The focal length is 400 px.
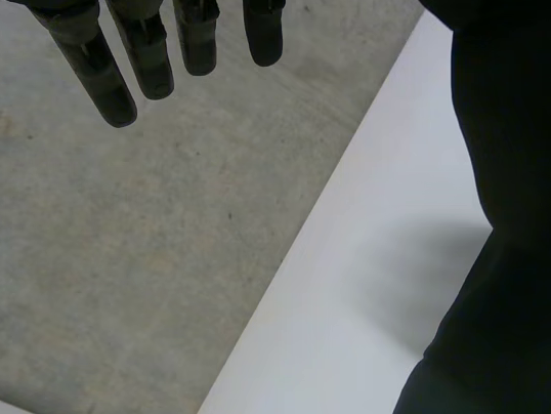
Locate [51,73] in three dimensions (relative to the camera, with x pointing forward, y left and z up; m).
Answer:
(0.515, 0.287, 0.172)

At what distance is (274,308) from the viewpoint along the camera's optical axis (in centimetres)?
51.2

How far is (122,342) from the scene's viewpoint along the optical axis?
558mm

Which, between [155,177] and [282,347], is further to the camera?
[155,177]

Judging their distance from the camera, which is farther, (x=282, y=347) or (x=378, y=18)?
(x=378, y=18)

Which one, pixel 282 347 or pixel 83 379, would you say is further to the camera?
pixel 83 379

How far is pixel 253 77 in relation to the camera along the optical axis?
56.5 centimetres

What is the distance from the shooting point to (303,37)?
575 mm

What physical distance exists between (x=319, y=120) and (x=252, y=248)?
0.688 feet

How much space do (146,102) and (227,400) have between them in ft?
1.312

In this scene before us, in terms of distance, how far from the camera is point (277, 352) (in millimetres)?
432

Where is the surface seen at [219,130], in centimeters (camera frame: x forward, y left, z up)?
(56.2, 7.7, 10.6)

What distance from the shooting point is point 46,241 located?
529mm

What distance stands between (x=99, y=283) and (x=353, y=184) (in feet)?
1.196

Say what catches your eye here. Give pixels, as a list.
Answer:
- shorts [520,274]

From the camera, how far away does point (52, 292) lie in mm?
535

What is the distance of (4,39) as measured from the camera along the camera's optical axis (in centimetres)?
50.2

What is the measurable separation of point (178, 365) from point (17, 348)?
0.214m
